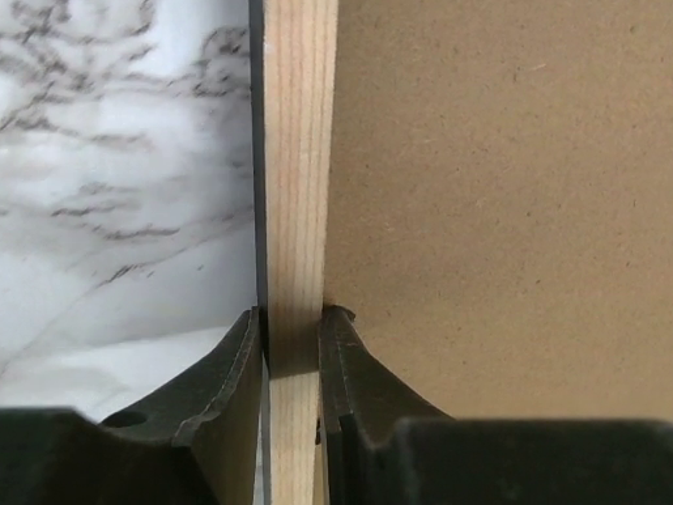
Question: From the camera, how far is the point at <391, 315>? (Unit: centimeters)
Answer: 16.8 centimeters

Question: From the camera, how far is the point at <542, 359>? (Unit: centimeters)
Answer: 20.0 centimeters

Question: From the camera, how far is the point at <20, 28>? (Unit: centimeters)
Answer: 10.1 centimeters

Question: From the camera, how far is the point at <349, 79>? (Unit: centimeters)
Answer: 12.4 centimeters

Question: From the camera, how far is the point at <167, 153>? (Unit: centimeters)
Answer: 12.3 centimeters

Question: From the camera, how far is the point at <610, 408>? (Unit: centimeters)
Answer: 23.0 centimeters

